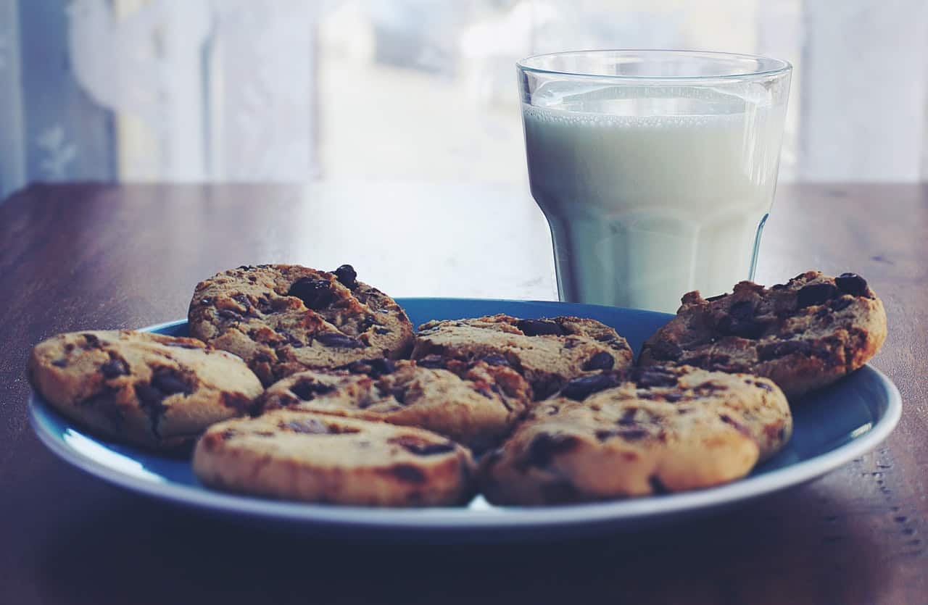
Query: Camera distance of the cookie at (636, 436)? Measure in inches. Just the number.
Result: 14.5
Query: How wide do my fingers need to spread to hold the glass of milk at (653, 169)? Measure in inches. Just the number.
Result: 3.6
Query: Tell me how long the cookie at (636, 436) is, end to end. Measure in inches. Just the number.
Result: 2.8
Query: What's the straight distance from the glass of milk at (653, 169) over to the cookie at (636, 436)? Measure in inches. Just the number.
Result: 8.5
